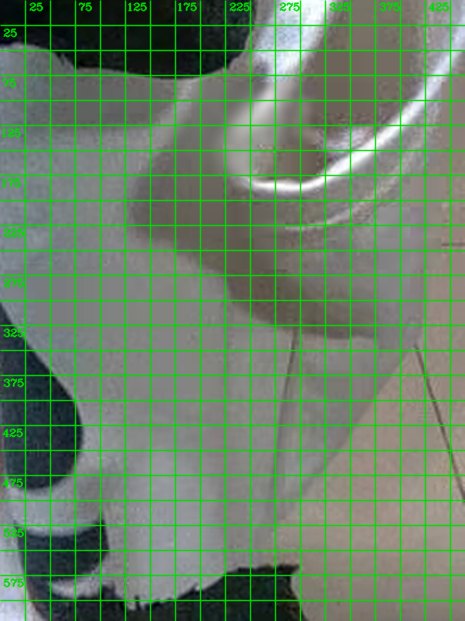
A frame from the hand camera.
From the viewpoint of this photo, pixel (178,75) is 9.7 cm away.
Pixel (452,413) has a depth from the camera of 81.6 cm.
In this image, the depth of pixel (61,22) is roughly 7.5 cm.
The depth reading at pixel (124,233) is 13.0 cm.
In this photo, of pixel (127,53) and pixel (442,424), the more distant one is pixel (442,424).
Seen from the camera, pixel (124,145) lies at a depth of 11.8 cm.
